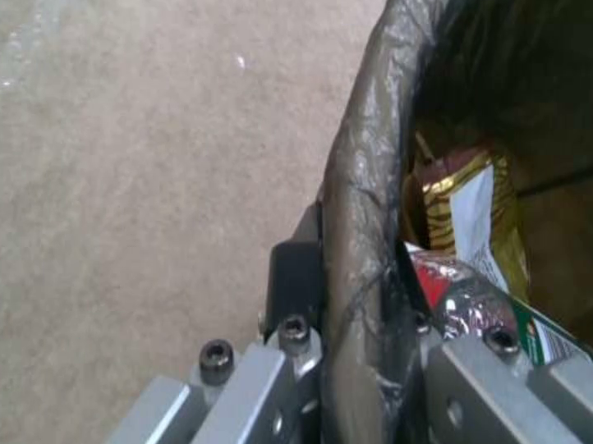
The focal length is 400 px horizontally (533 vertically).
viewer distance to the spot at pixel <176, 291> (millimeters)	372
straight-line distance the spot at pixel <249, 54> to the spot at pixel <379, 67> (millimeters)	387
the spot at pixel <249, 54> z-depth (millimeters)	489
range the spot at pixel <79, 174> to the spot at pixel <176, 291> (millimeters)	157
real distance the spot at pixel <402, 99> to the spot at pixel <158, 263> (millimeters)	315
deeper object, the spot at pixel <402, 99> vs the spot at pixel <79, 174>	spot at pixel <79, 174>
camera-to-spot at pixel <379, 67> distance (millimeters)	130
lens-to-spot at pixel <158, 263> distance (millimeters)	387
